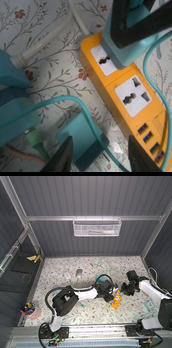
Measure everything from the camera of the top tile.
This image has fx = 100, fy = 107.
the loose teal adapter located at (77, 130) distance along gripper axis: 0.007 metres
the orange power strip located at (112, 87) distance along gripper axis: 0.031 metres
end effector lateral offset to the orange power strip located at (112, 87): 0.014 metres right
